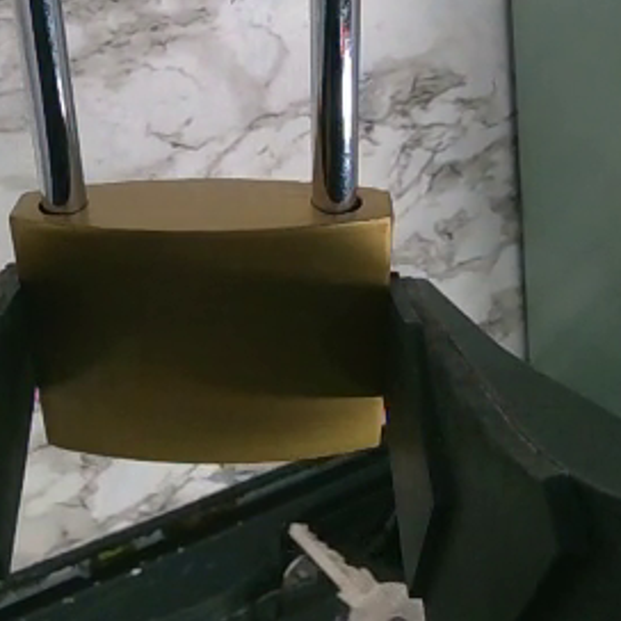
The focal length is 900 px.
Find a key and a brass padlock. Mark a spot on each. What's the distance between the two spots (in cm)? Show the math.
Key: at (384, 615), depth ≈ 21.5 cm
Brass padlock: at (206, 311), depth ≈ 13.6 cm
Gap across the image ≈ 9.4 cm
Depth gap = 21.5 − 13.6 = 7.9 cm
Distance = √(gap across the image² + depth gap²) = √(9.4² + 7.9²) = 12.3 cm
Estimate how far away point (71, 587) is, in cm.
41.8
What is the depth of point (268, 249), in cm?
13.2
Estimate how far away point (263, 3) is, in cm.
35.9
